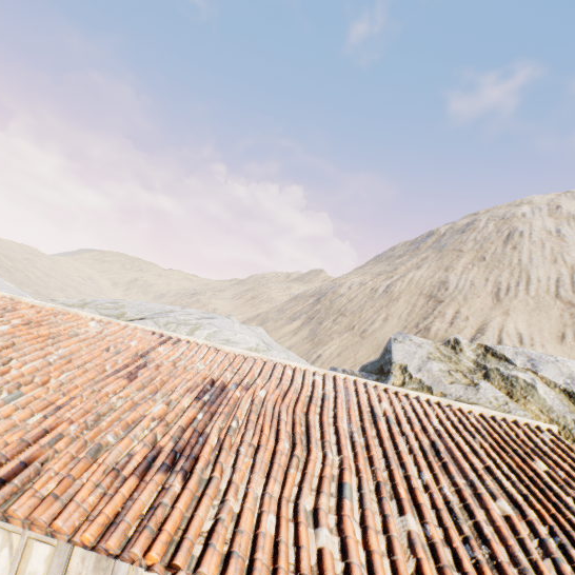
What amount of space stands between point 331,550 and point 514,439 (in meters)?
4.10

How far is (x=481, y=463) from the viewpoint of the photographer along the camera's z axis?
181 inches

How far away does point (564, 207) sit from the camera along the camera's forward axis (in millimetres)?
59334

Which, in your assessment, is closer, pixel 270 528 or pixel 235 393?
pixel 270 528

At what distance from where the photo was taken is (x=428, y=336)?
121ft

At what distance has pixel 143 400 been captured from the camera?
4.30 metres

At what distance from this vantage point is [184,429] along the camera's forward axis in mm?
3931

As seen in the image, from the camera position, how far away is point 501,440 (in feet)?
17.7

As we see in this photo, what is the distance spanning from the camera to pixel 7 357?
14.8 ft

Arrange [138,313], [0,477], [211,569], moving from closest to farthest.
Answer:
[211,569] < [0,477] < [138,313]

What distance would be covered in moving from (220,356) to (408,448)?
11.1ft

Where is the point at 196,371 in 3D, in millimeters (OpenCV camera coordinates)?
(-1476, 1351, 5407)

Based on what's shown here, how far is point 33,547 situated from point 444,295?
1882 inches

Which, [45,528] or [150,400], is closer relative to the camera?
[45,528]

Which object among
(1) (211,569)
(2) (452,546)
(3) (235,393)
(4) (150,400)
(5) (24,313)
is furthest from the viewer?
(5) (24,313)

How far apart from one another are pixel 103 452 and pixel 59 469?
16.0 inches

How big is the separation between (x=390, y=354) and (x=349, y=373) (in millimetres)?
2148

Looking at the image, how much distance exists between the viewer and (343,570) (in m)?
2.68

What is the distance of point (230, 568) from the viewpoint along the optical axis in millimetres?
2431

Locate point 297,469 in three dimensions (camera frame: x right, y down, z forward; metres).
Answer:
(0.10, 1.95, 3.68)

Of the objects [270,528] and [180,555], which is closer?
[180,555]

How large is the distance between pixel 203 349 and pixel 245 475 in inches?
127

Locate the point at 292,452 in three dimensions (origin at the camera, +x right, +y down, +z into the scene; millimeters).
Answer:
(46, 1891, 3922)
